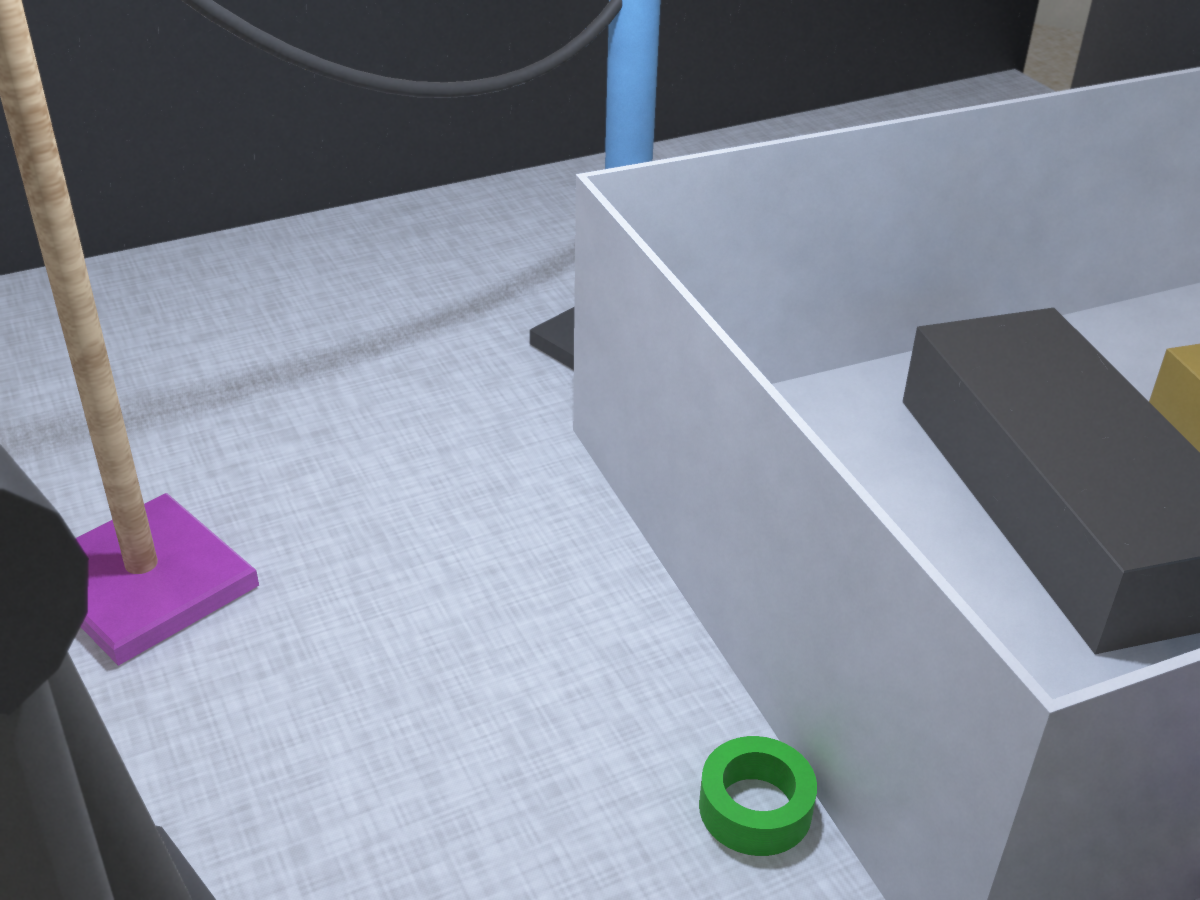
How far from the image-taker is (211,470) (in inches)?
30.93

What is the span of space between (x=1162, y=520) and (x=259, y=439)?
503mm

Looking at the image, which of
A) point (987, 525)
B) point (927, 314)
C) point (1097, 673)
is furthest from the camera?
point (927, 314)

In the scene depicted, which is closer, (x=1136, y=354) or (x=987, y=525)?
(x=987, y=525)

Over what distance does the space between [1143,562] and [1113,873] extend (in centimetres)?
17.9

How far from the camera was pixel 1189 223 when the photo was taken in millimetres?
930

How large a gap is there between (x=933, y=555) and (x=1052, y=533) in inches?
2.56

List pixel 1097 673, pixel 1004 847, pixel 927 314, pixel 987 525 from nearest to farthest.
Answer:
pixel 1004 847
pixel 1097 673
pixel 987 525
pixel 927 314

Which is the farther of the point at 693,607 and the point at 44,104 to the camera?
the point at 693,607

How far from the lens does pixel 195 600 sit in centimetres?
68.2

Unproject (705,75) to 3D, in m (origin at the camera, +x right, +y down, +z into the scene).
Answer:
(0.088, -0.311, 1.127)

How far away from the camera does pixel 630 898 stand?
0.57 m

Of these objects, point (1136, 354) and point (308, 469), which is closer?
point (308, 469)

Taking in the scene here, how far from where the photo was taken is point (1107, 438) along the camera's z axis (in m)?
0.73

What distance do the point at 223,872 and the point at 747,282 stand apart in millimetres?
437

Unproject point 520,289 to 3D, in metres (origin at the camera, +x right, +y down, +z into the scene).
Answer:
(-0.056, -0.112, 0.951)

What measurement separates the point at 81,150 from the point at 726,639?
57.4 cm

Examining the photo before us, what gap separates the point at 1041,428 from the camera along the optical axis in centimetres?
73.3

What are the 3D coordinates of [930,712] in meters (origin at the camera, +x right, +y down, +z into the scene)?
(0.122, 0.097, 0.500)

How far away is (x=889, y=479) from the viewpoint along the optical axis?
0.79m

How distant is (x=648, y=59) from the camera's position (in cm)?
78.7

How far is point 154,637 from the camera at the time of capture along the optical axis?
671mm

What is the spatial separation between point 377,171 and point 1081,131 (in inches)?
20.05
